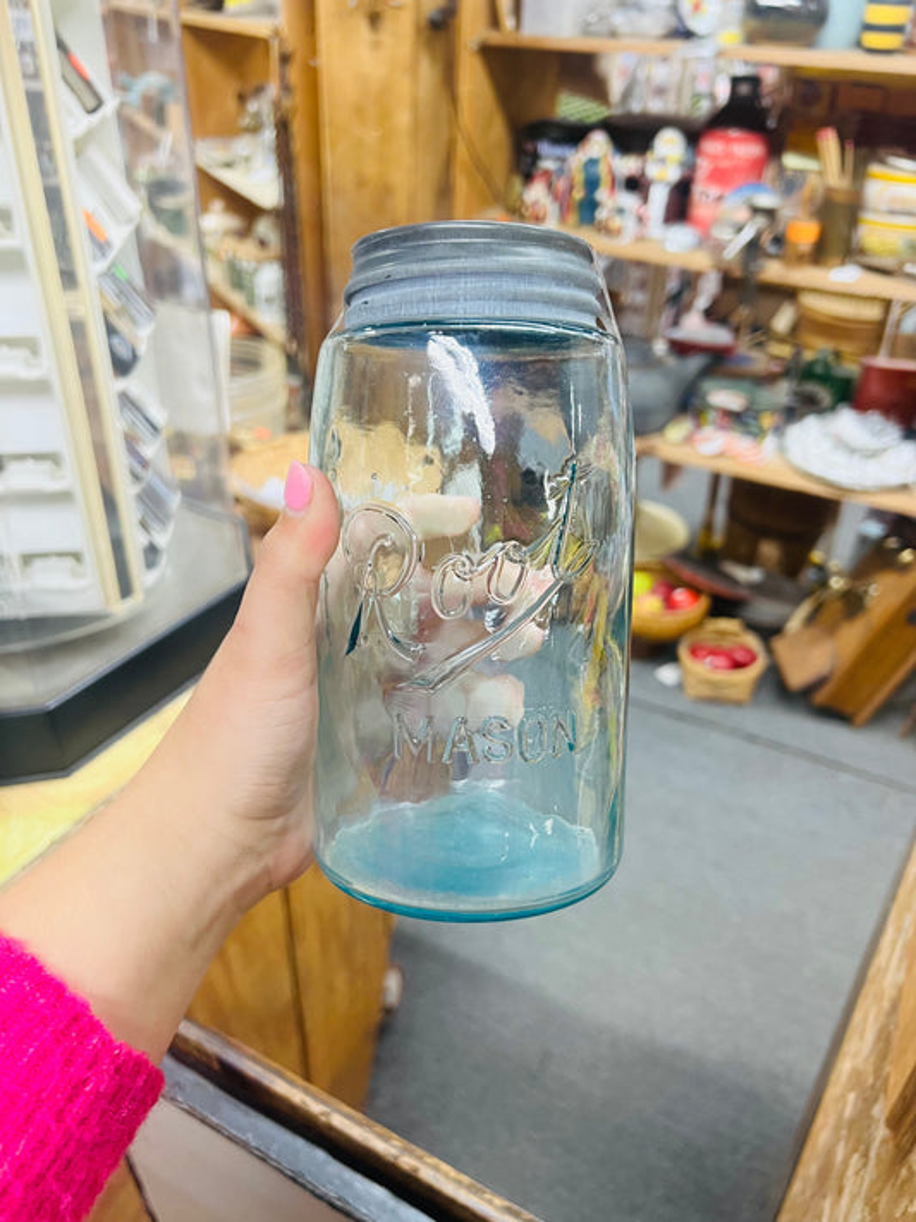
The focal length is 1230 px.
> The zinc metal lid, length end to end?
3.1 inches
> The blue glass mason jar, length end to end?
9.6 inches
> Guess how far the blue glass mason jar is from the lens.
17.1 inches
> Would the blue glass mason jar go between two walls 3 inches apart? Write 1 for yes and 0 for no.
0
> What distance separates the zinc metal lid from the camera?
15.0 inches
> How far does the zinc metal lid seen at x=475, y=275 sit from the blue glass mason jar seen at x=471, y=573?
4.1 inches
